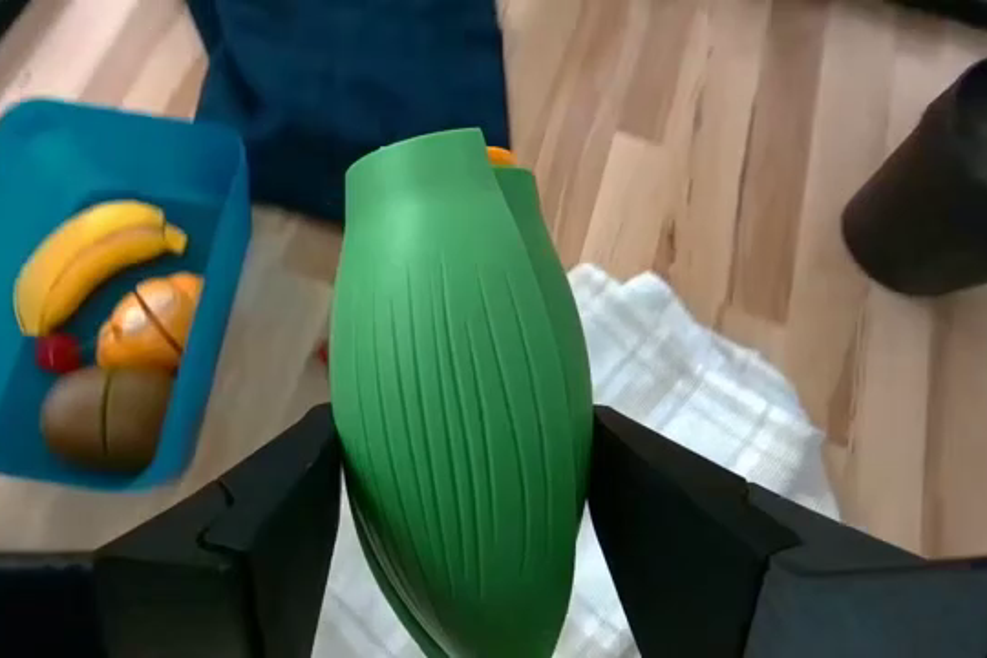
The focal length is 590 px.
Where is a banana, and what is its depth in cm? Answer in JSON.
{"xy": [116, 234], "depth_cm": 31.9}
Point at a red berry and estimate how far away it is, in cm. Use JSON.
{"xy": [59, 359], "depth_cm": 30.7}
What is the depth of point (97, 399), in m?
0.27
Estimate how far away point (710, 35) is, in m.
0.44
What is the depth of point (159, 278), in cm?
34.2
